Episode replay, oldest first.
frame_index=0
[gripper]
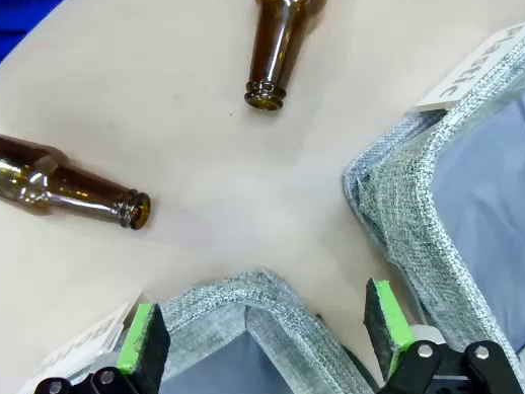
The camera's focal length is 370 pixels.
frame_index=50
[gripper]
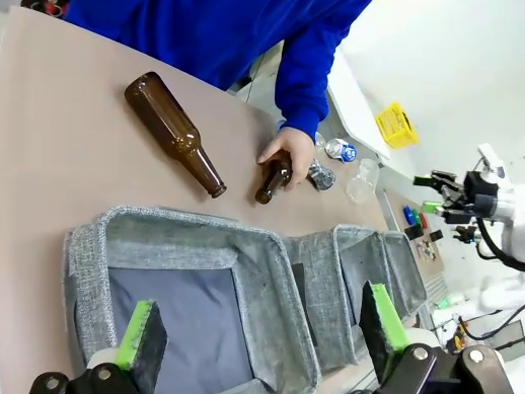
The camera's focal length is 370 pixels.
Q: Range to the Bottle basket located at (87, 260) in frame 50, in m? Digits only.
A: 0.271
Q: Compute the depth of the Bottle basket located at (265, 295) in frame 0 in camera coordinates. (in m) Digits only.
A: 0.176
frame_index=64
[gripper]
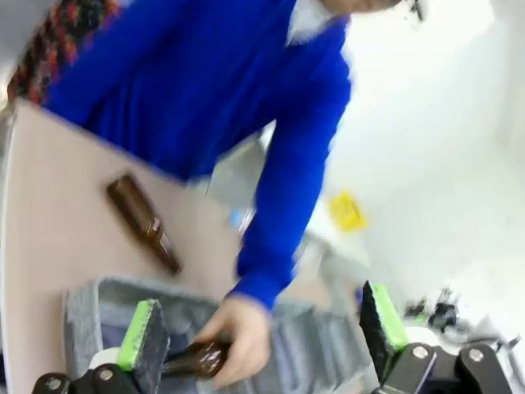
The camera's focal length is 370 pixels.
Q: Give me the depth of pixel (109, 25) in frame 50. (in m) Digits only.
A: 0.514
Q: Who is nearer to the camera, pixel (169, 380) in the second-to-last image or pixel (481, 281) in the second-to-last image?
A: pixel (169, 380) in the second-to-last image
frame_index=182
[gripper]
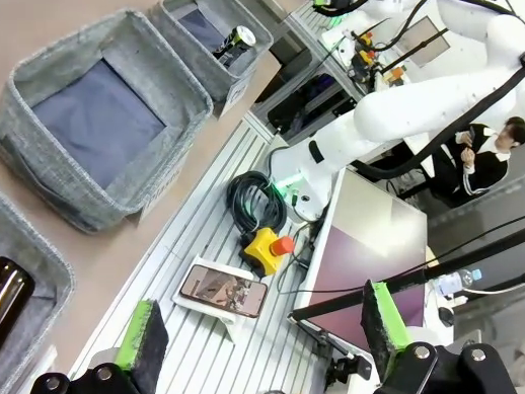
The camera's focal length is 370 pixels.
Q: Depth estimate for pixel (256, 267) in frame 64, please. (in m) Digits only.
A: 0.555
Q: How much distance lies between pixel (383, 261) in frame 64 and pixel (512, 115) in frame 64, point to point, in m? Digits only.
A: 1.967
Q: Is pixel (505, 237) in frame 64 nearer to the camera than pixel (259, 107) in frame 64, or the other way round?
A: pixel (259, 107) in frame 64
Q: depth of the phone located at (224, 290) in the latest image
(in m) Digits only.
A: 0.638
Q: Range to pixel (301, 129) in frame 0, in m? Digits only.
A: 0.259
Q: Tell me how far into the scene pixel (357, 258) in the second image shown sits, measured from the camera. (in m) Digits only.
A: 0.773
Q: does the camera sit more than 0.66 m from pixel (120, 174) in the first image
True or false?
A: false
